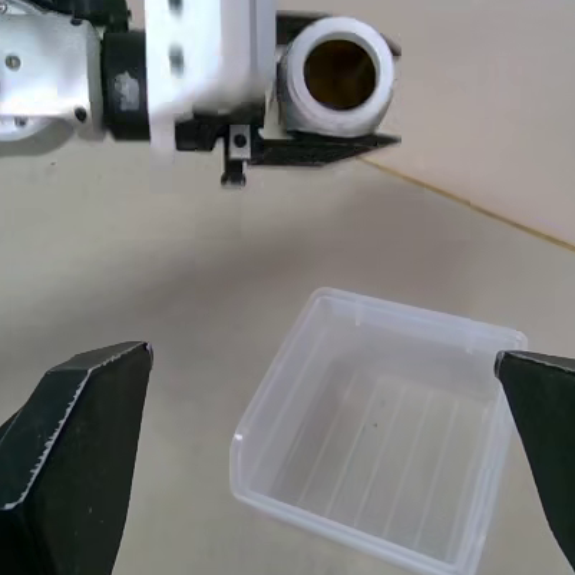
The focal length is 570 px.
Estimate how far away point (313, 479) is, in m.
0.264
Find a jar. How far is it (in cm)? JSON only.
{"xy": [337, 66], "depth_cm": 22.5}
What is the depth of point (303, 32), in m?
0.214
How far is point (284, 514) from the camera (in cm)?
25.2
